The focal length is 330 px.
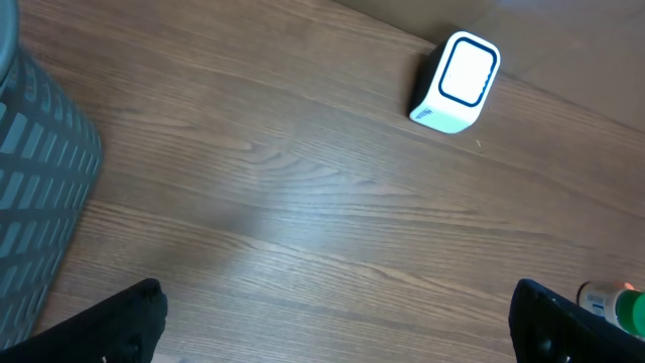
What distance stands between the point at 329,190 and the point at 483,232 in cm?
27.0

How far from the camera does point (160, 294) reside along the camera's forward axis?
0.313 ft

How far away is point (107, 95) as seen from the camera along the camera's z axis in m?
0.409

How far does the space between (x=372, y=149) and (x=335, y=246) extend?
0.507ft

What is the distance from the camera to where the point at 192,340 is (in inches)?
16.00

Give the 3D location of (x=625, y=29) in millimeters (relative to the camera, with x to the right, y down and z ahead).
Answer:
(398, -202, 430)

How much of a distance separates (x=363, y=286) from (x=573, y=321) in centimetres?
42.2

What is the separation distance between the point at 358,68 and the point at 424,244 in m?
0.290

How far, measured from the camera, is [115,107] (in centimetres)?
41.0

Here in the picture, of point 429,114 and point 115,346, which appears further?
point 429,114

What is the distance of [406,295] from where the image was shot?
48.6cm

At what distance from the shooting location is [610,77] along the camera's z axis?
0.521 metres

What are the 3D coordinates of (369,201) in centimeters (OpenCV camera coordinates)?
(6.7, 2.7, 48.6)

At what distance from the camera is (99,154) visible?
372mm

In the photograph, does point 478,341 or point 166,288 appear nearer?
point 166,288

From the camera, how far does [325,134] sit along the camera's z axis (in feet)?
1.569

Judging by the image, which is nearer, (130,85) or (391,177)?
(130,85)

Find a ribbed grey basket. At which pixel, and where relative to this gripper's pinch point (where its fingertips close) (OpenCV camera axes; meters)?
(41,202), offset (-0.228, -0.018, 0.167)
